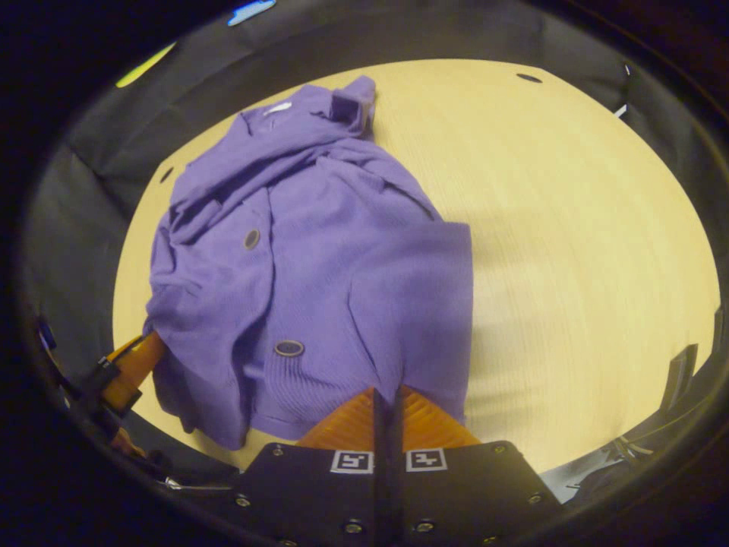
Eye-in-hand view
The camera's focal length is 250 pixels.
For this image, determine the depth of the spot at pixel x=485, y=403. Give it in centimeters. 12.6 centimeters
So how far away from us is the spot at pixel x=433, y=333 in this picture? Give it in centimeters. 14.1 centimeters
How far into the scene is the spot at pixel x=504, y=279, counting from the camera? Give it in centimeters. 14.9 centimeters
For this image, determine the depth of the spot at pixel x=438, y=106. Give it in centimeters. 22.9 centimeters
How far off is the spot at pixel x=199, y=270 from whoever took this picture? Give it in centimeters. 22.2 centimeters
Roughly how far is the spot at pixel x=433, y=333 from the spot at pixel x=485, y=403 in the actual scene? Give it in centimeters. 6.9 centimeters
